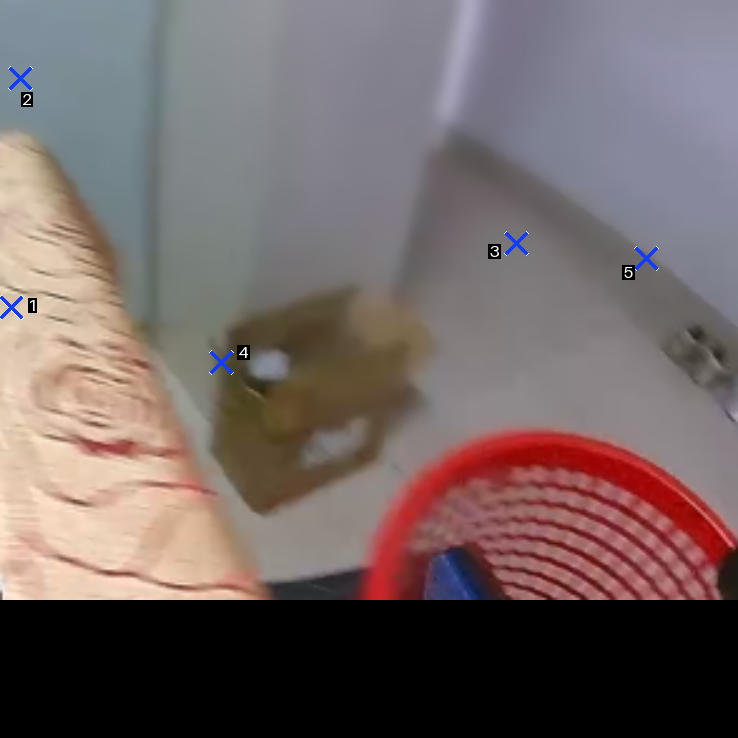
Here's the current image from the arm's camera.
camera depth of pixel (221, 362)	98cm
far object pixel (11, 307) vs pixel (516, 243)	Pixel (516, 243)
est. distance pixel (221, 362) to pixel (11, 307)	71cm
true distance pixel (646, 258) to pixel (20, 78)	171cm
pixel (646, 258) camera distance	190cm
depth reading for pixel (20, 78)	79cm
